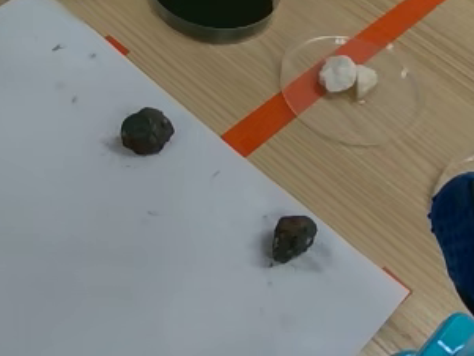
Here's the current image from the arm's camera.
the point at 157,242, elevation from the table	0 centimetres.
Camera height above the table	28 centimetres.
